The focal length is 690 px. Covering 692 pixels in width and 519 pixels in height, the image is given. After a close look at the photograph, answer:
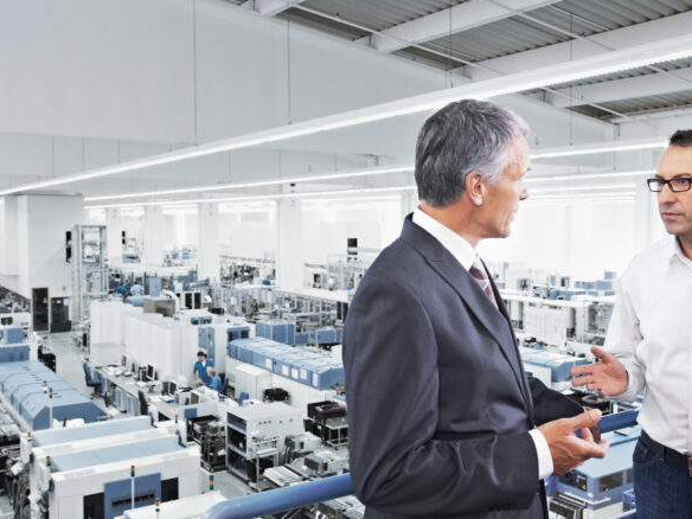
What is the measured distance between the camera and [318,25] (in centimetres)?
875

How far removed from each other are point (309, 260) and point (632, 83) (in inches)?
632

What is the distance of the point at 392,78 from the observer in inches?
369

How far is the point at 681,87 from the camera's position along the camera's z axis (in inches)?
393

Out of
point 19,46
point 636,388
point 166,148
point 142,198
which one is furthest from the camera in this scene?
point 142,198

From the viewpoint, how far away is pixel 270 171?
1569cm

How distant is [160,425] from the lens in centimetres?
820

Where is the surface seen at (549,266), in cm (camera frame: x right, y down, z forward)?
(729, 23, 2439)

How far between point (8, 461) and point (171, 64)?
5212 mm

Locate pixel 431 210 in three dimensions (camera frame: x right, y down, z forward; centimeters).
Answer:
(14, -8, 109)

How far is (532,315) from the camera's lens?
1516cm

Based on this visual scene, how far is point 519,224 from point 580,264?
2525 millimetres

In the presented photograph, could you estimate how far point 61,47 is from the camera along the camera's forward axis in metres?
6.89

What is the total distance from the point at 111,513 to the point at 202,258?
18.1 m

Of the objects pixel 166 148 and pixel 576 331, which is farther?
pixel 576 331

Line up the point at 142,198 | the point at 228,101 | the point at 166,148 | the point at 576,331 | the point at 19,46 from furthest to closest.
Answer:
the point at 142,198 → the point at 576,331 → the point at 166,148 → the point at 228,101 → the point at 19,46

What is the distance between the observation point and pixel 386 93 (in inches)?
368

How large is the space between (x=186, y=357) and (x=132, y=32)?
5643 millimetres

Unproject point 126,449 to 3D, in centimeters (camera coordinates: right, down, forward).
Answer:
(-211, 183, 670)

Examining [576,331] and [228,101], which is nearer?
[228,101]

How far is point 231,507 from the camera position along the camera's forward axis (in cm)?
126

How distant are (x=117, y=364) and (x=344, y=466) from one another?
284 inches
